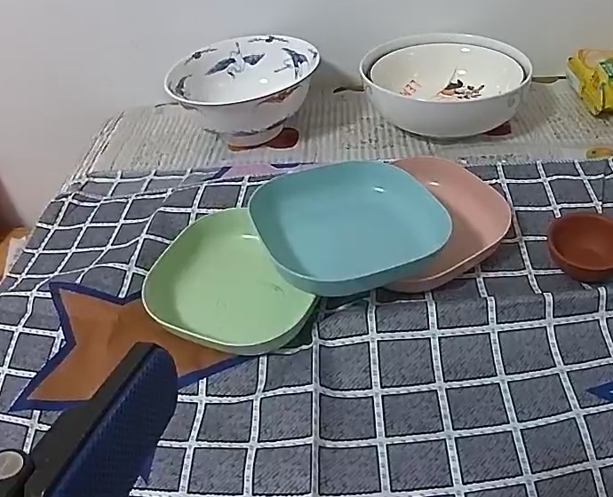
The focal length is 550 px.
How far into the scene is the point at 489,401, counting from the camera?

34.0 cm

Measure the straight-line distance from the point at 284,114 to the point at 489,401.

37.4 cm

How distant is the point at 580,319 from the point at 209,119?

40.7 cm

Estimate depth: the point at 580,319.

36.4 cm

